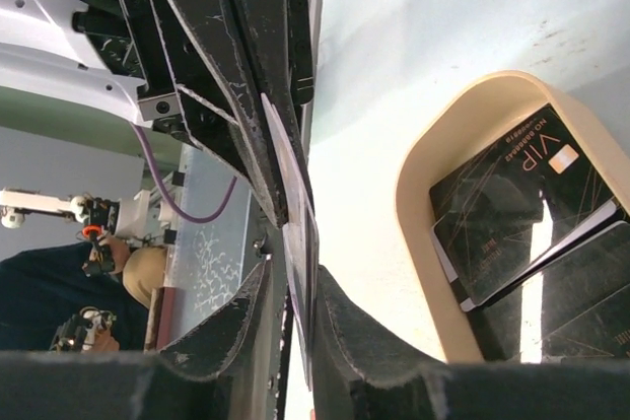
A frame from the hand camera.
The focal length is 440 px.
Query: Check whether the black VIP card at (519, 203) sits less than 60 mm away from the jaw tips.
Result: No
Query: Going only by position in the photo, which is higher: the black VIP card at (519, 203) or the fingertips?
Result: The black VIP card at (519, 203)
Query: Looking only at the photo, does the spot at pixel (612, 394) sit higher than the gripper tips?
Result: No
